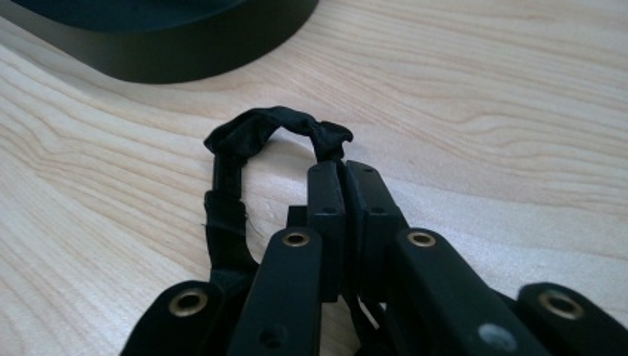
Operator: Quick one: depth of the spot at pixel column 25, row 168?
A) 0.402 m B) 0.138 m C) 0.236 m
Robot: B)
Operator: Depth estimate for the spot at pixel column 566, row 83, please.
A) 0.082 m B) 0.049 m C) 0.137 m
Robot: C)
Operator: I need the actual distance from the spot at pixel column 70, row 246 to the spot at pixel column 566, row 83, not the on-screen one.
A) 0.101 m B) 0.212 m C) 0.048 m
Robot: B)
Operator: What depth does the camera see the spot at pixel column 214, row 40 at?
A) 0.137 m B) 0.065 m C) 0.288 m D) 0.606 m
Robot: A)
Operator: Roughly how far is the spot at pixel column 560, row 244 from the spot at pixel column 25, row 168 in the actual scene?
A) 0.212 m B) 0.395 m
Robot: A)
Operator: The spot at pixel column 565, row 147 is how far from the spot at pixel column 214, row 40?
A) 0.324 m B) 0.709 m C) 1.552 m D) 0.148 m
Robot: D)
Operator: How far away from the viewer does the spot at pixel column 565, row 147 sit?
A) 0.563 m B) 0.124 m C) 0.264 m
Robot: B)
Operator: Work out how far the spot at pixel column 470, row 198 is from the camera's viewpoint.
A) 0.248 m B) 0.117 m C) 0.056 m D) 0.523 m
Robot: B)
